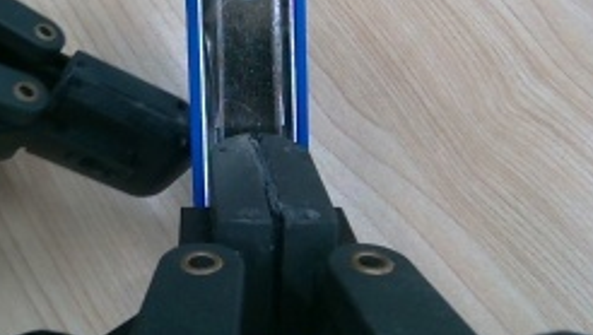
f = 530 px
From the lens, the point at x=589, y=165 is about 19 centimetres away.
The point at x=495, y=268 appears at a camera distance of 17 centimetres.
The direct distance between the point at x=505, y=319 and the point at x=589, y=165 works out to 6 centimetres.
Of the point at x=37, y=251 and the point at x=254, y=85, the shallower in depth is the point at x=254, y=85.
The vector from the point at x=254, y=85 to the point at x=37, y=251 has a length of 9 centimetres.
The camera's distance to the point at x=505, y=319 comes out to 16 centimetres.
